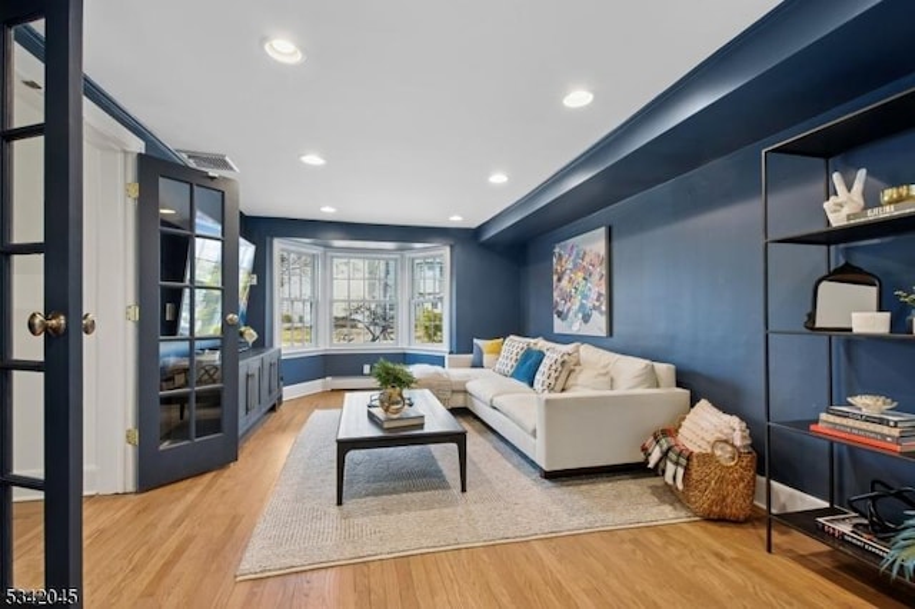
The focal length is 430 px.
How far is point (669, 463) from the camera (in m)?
2.557
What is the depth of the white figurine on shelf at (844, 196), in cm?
185.8
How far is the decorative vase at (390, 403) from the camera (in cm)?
295.1
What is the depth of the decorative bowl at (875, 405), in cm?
175.8
